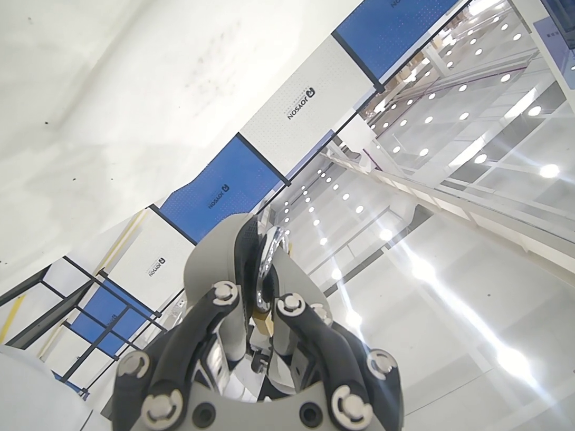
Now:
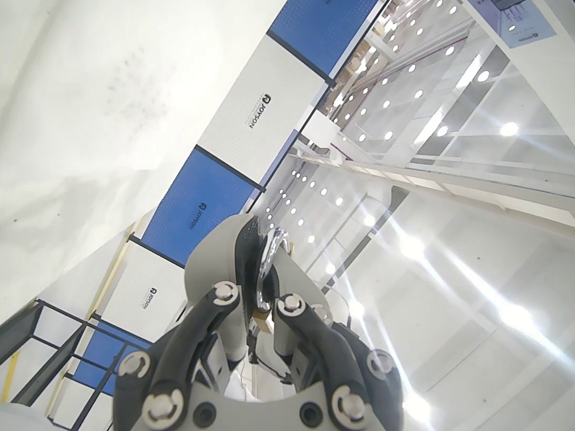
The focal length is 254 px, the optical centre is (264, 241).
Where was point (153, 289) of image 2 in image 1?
[162, 259]
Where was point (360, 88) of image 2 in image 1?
[405, 98]
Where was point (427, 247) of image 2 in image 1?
[439, 272]
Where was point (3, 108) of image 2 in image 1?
[98, 61]
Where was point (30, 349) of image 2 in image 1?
[37, 293]
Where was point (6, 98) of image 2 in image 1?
[104, 51]
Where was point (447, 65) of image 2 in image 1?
[500, 92]
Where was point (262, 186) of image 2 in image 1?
[288, 179]
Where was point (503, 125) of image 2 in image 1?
[544, 165]
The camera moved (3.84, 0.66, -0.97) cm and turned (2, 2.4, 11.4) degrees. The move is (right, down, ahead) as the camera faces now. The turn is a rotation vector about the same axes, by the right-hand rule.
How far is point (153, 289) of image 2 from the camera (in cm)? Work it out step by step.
Same point in image 1: (162, 259)
Lens distortion: small
Corrected for the turn = (162, 259) rotated by (-2, -2.4, -11.4) degrees = (156, 290)
Parallax in x = 156 - 153 = 3 px, too small to triangulate
Depth ≈ 396.1 cm
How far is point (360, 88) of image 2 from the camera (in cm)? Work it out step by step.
Same point in image 1: (405, 98)
Lens distortion: small
Corrected for the turn = (405, 98) rotated by (-2, -2.4, -11.4) degrees = (360, 89)
Parallax in y = 89 - 88 = 1 px, too small to triangulate
Depth ≈ 1102.4 cm
